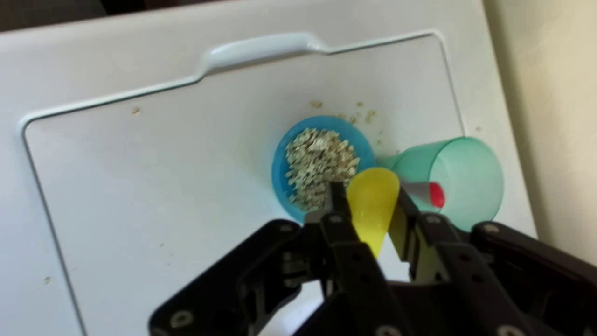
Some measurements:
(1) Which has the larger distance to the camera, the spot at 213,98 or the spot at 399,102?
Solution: the spot at 399,102
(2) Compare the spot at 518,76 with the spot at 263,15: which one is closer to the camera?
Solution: the spot at 263,15
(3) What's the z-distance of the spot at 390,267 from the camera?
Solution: 441 millimeters
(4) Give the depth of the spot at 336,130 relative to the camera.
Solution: 395 millimeters
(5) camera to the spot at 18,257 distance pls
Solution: 327 millimeters
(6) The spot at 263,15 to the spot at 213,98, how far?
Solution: 116 millimeters
